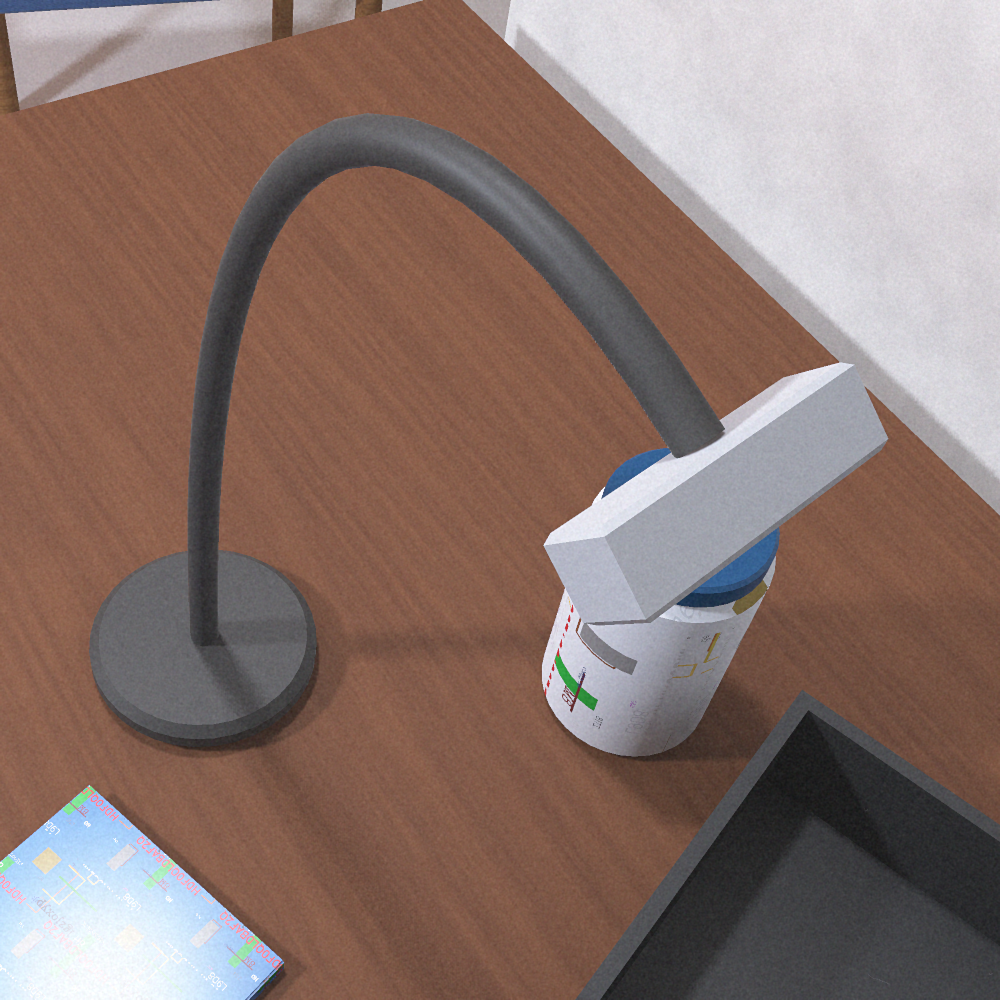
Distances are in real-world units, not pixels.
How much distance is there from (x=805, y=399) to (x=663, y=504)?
0.052 meters

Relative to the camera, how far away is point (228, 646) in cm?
71.0

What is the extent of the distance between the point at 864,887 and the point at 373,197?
54.9 cm

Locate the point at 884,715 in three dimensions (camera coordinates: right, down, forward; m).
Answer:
(0.208, 0.117, 0.761)

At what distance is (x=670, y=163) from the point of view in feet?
3.613

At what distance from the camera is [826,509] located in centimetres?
84.6

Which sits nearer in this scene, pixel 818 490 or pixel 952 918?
pixel 818 490

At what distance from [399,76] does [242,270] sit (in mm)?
625

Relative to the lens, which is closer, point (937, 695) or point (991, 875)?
point (991, 875)

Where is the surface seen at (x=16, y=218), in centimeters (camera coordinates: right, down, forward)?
(-31.0, -18.0, 90.1)

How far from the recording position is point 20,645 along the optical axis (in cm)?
71.5

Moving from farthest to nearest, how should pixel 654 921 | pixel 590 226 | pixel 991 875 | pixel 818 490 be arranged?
pixel 590 226
pixel 991 875
pixel 654 921
pixel 818 490

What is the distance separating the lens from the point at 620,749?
0.712 metres

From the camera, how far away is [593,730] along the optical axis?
707 millimetres

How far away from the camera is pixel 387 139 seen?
1.210ft

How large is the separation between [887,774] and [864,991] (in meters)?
0.103

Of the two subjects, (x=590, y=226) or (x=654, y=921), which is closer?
(x=654, y=921)

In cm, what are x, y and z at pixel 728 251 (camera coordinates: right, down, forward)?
(17.6, -19.2, 108.6)

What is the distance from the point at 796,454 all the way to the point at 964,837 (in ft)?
1.255

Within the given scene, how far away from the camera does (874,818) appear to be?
2.251 ft

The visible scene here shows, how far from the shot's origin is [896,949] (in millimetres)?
677

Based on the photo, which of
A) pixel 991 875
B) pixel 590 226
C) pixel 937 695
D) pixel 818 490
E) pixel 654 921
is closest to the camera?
pixel 818 490

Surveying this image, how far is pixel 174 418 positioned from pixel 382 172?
26.4 cm
